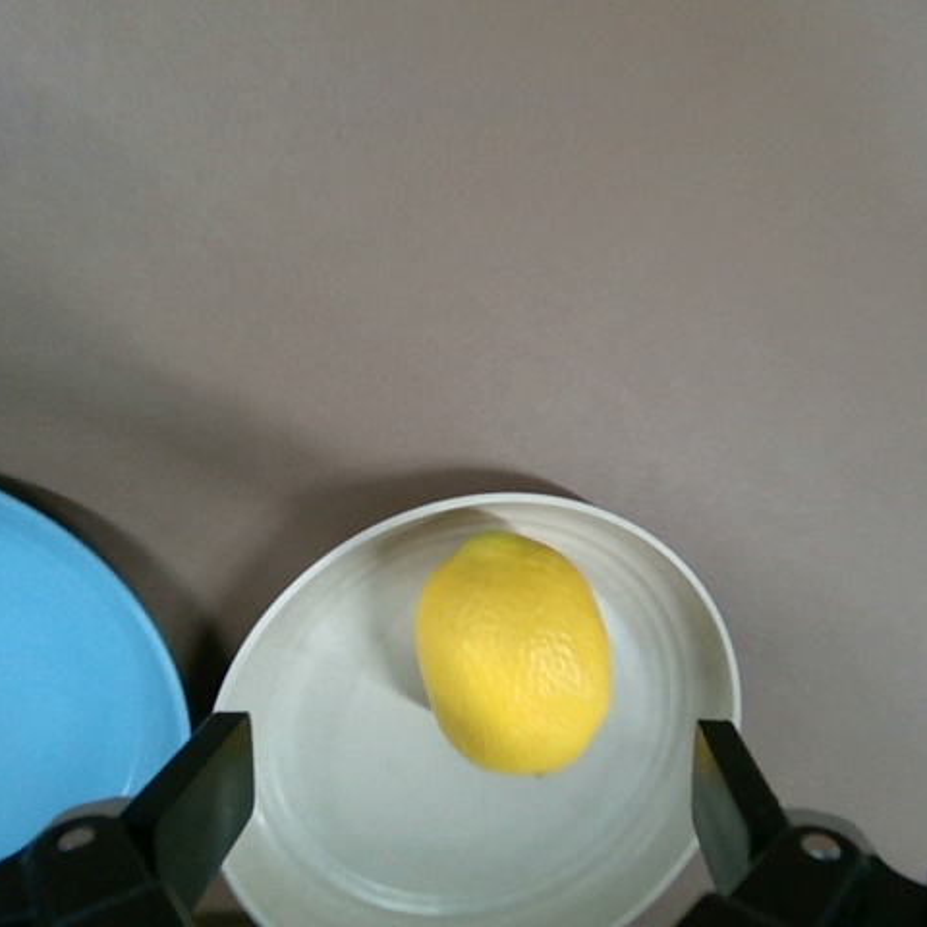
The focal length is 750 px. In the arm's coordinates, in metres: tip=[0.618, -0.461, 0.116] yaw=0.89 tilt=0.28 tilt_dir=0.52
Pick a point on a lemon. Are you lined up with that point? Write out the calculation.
Lemon: pixel (512, 653)
Where the gripper would land: (421, 614)
Error right in the picture ≈ 0.026 m
Error up in the picture ≈ -0.008 m
Picture right, in the arm's axes = (cos(yaw), sin(yaw)) = (cos(0.89), sin(0.89)) = (0.629, 0.777)
Picture up, in the arm's axes = (-sin(yaw), cos(yaw)) = (-0.777, 0.629)
Move = error right · picture right + error up · picture up = 0.026 · (0.629, 0.777) + (-0.008) · (-0.777, 0.629) = (0.023, 0.015) m
Goal = tip + move = (0.618, -0.461) + (0.023, 0.015) = (0.641, -0.446) m
Length of the move = √(0.023² + 0.015²) = 0.027 m
Lined up (within 0.02 m)? 0.027 ≥ 0.02, so no
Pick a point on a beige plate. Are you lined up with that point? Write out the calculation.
Beige plate: pixel (325, 821)
Where the gripper would land: (421, 614)
Error right in the picture ≈ -0.036 m
Error up in the picture ≈ -0.087 m
Picture right, in the arm's axes = (cos(yaw), sin(yaw)) = (cos(0.89), sin(0.89)) = (0.629, 0.777)
Picture up, in the arm's axes = (-sin(yaw), cos(yaw)) = (-0.777, 0.629)
Move = error right · picture right + error up · picture up = -0.036 · (0.629, 0.777) + (-0.087) · (-0.777, 0.629) = (0.045, -0.083) m
Goal = tip + move = (0.618, -0.461) + (0.045, -0.083) = (0.663, -0.544) m
Length of the move = √(0.045² + (-0.083)²) = 0.094 m
Lined up (within 0.02 m)? 0.094 ≥ 0.02, so no
